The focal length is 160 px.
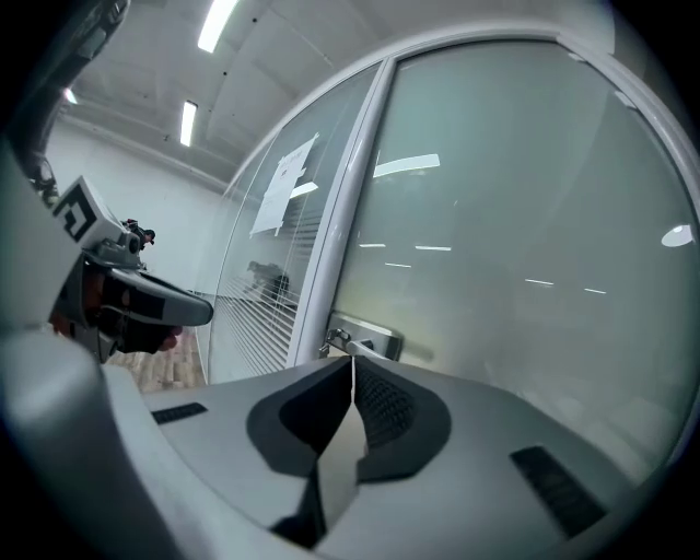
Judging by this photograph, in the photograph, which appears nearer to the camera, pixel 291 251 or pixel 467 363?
pixel 467 363

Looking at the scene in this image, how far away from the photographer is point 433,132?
0.32 m

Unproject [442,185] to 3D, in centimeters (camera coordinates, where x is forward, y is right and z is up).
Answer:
(29.1, 19.3, 18.6)

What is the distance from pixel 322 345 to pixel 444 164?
1.613 ft

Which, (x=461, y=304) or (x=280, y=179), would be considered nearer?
(x=461, y=304)

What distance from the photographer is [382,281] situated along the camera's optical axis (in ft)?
1.08

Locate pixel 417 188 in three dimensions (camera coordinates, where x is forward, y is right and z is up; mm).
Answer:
(324, 149, 190)

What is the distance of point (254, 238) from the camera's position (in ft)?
2.46

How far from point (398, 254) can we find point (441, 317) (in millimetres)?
144

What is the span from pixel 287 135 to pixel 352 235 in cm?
125.3

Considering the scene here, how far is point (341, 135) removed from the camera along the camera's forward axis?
1.687 feet

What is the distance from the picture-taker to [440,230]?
11.02 inches

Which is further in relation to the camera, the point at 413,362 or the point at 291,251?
the point at 291,251

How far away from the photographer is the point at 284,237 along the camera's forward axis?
56.0cm

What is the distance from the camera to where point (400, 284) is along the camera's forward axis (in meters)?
0.30

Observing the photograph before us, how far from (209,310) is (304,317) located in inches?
13.98

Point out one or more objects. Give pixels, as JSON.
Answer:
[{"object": "handle", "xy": [362, 345]}]

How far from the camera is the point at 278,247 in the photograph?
0.57 m
